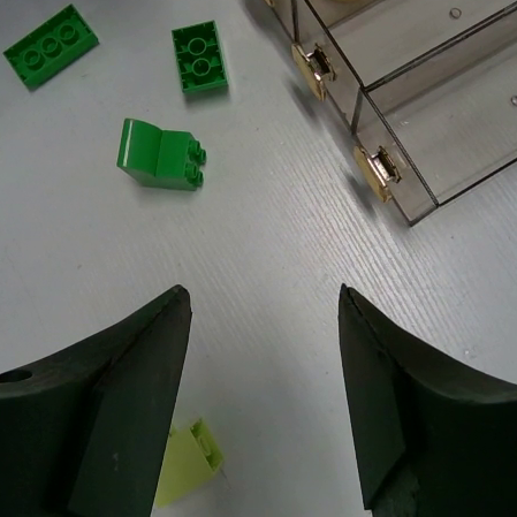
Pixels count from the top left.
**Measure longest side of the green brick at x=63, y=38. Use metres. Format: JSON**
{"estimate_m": 0.064}

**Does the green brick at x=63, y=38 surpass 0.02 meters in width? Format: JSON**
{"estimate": true}

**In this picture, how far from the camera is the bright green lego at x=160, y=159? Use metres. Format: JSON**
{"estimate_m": 0.292}

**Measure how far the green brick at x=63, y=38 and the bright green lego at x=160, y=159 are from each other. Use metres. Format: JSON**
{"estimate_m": 0.135}

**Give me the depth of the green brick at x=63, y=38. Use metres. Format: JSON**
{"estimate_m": 0.332}

